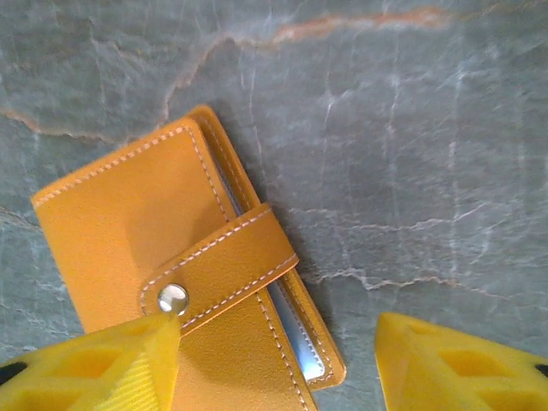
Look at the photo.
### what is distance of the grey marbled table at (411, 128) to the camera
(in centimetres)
Approx. 10.6 centimetres.

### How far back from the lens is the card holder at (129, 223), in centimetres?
Approx. 10.9 centimetres.

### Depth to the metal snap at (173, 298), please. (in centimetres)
Approx. 10.0 centimetres.

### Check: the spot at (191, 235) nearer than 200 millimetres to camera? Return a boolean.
True

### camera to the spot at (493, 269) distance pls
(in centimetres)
Approx. 10.2 centimetres.

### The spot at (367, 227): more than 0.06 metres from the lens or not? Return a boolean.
True

